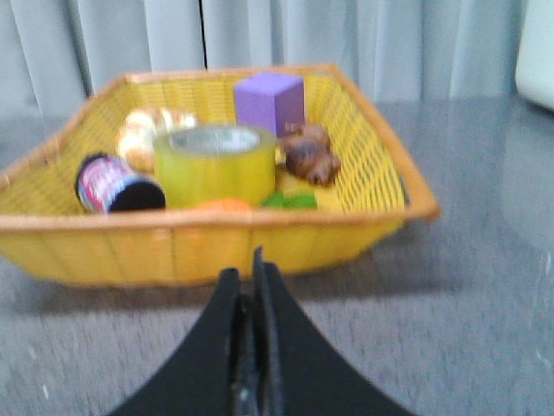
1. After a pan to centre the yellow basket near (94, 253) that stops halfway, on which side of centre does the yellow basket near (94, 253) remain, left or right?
left
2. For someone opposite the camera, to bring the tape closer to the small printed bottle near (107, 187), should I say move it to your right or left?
right
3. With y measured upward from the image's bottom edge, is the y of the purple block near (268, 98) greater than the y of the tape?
yes
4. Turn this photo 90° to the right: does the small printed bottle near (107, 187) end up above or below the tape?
above
